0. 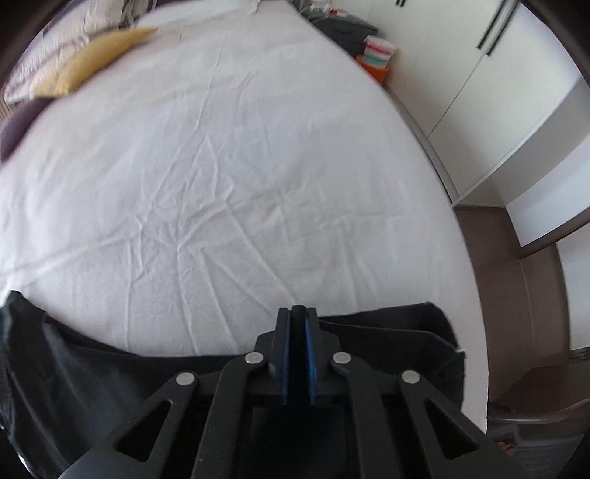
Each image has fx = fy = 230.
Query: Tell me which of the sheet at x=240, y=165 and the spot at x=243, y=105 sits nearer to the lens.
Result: The sheet at x=240, y=165
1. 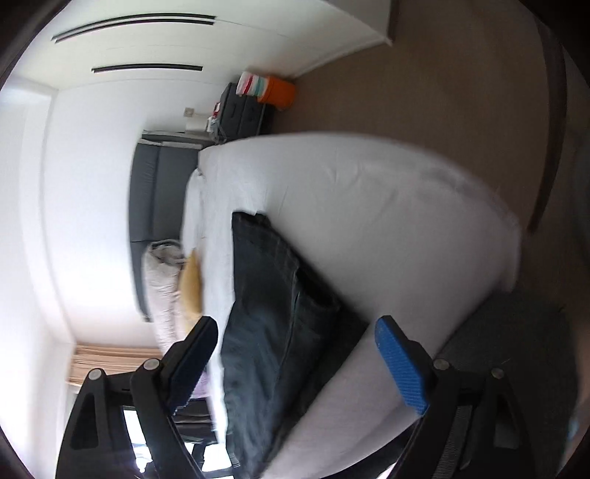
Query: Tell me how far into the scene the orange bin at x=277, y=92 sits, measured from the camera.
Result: Approx. 49.2 inches
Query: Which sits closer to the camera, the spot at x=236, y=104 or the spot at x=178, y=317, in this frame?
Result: The spot at x=236, y=104
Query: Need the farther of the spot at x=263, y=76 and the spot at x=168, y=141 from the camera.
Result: The spot at x=168, y=141
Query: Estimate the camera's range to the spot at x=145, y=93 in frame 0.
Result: Approx. 9.0 inches
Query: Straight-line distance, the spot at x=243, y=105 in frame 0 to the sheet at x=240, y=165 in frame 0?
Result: Approx. 4.1 inches
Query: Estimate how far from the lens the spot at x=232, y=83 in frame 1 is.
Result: Approx. 49.4 inches
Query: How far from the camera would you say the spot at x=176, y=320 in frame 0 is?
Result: Approx. 5.6 inches
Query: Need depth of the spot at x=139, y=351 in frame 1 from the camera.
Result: Approx. 81.4 inches
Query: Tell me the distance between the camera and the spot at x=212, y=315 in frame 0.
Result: Approx. 5.8 inches
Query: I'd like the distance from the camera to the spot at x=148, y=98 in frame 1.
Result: Approx. 51.1 inches
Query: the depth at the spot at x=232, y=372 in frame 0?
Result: Approx. 2.7 inches
